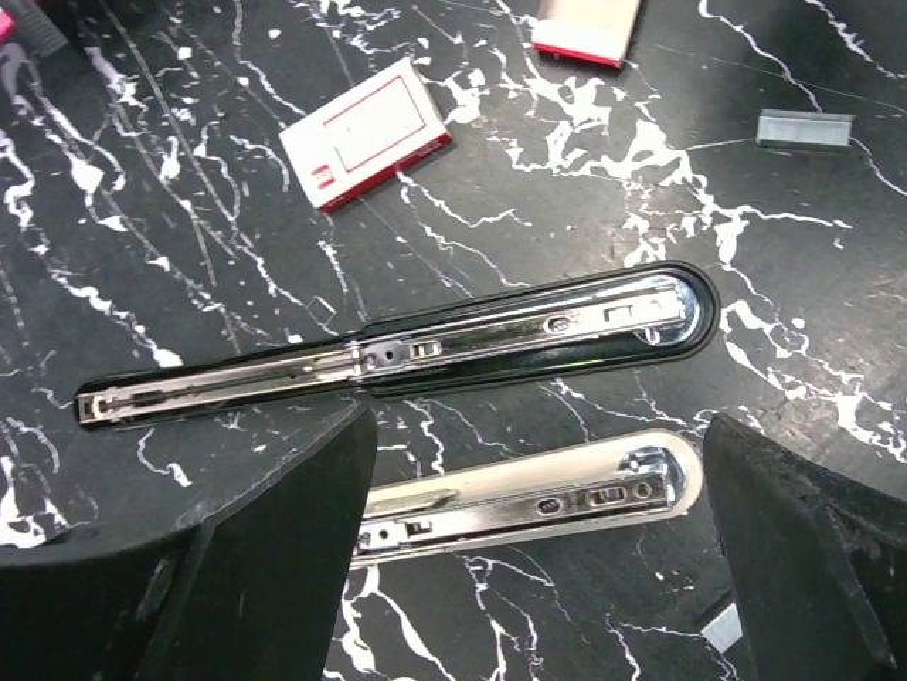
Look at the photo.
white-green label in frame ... no
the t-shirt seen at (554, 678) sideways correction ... can't see any t-shirt
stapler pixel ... (394, 348)
